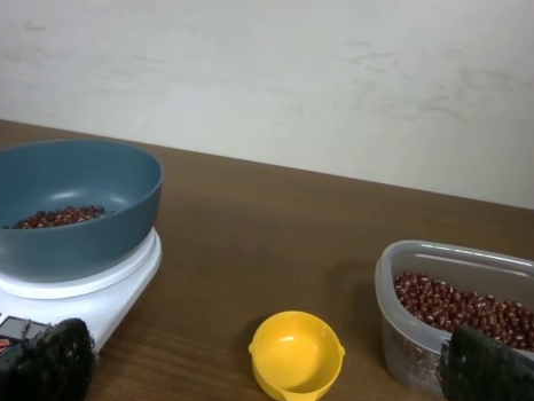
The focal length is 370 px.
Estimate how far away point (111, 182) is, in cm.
38.5
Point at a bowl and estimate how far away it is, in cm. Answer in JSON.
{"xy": [54, 175], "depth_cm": 37.1}
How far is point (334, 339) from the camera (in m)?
0.289
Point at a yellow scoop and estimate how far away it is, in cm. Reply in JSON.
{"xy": [296, 350], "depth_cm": 29.8}
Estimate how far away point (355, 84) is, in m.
0.552
